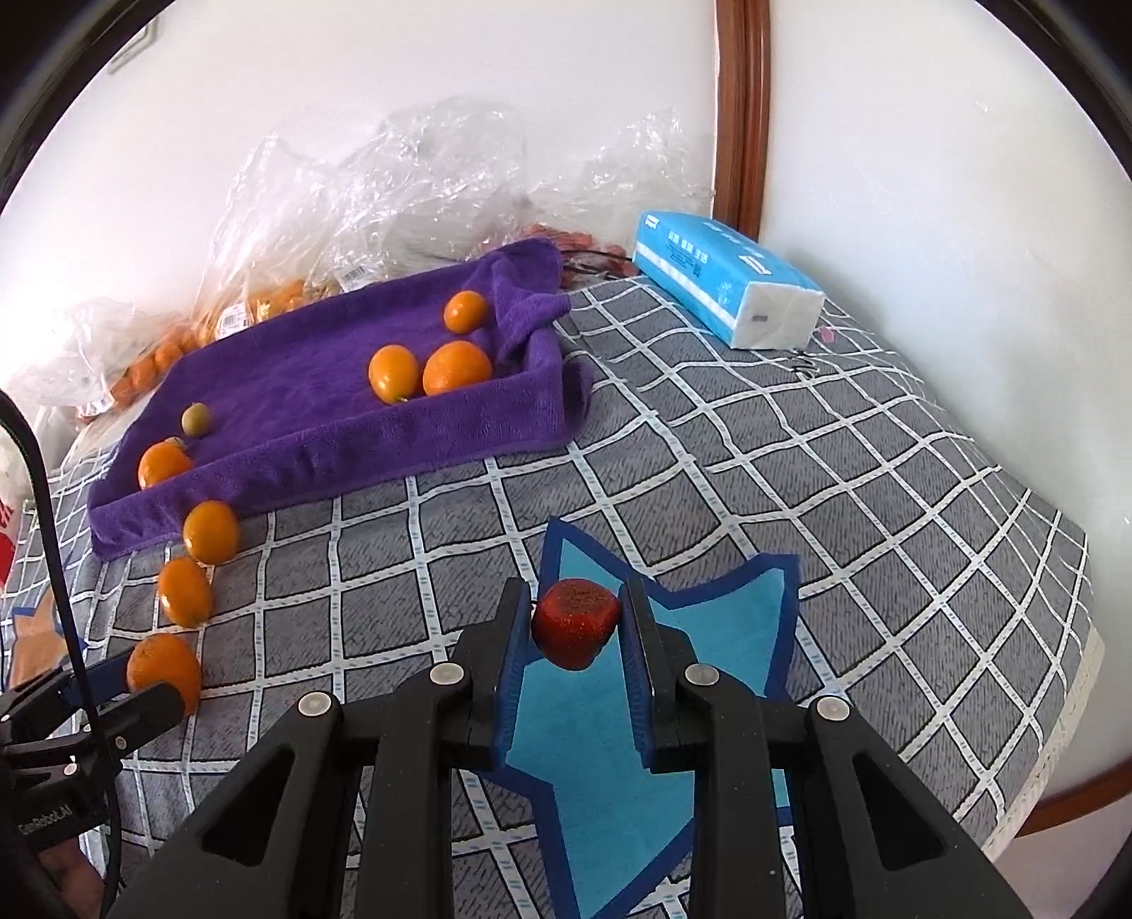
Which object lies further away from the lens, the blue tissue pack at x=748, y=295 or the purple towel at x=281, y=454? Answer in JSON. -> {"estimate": "blue tissue pack"}
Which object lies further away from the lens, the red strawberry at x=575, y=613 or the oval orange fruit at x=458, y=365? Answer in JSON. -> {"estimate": "oval orange fruit"}
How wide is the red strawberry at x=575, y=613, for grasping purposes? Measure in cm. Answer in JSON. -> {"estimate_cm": 2.0}
